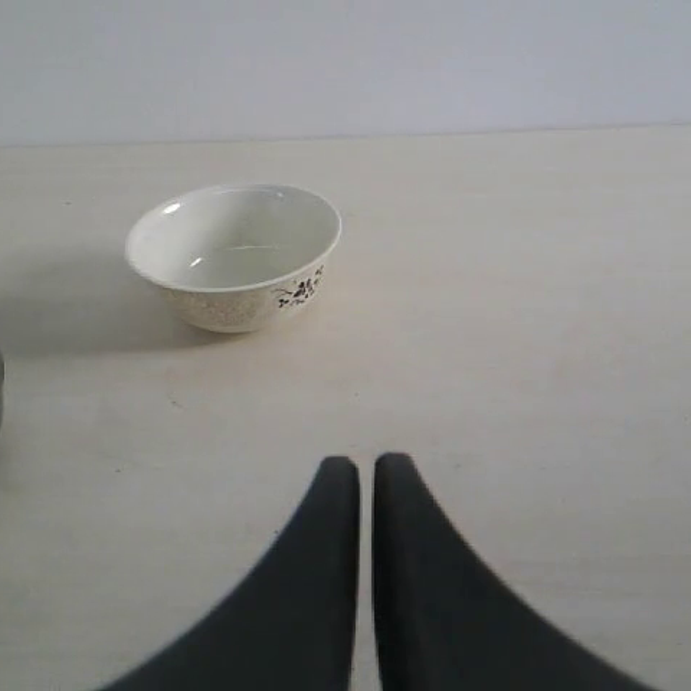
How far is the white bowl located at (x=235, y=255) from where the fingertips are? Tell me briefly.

Looks like 37.1 centimetres.

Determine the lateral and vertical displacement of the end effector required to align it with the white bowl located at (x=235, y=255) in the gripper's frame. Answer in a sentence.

It's 8.5 centimetres to the left and 5.5 centimetres down in the gripper's frame.

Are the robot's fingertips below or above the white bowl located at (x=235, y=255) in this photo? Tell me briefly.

The robot's fingertips appear below the white bowl located at (x=235, y=255) in the photo.

